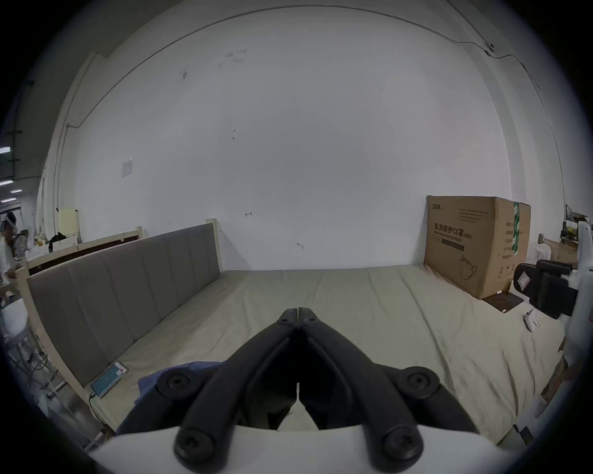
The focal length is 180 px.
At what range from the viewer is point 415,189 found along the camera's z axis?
100.3 centimetres

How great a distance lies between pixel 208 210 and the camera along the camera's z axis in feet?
3.748

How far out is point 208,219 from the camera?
3.679 feet

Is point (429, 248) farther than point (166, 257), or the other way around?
point (429, 248)

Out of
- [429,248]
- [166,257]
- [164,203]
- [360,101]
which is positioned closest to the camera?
[166,257]

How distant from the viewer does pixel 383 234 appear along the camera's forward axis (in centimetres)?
108.2

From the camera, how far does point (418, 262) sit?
3.594 ft

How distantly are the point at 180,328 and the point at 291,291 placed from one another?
545 mm

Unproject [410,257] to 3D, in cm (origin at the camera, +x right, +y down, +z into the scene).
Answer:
(82.4, 14.0, 109.4)

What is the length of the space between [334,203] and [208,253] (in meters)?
0.856

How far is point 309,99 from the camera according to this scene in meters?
0.938

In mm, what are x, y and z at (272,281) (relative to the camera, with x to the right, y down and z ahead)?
(-140, 252, 993)

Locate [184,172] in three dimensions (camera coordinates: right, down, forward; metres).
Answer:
(-0.854, -0.501, 1.097)

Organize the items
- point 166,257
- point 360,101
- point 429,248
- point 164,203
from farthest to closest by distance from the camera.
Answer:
point 164,203 → point 429,248 → point 360,101 → point 166,257

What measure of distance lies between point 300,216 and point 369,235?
18.51 inches

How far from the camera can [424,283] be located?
784 millimetres

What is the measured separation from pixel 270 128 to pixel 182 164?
0.725m

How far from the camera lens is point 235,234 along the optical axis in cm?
115.9

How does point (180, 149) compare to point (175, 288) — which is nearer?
point (175, 288)

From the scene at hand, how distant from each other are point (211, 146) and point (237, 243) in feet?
2.416

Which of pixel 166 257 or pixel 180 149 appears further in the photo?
pixel 180 149

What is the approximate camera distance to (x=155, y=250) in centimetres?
58.7

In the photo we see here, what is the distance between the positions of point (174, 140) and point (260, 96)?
0.775 metres
